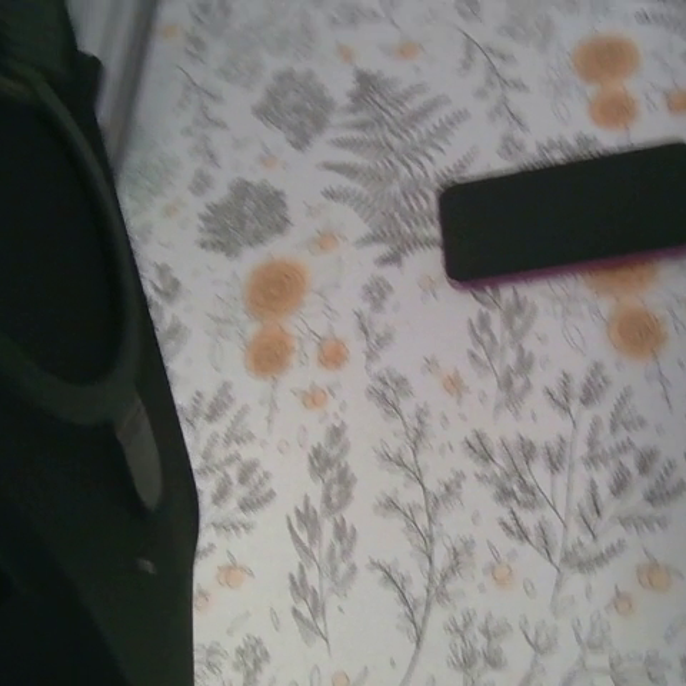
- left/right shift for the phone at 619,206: Right 103 millimeters
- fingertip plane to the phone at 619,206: 267 millimeters
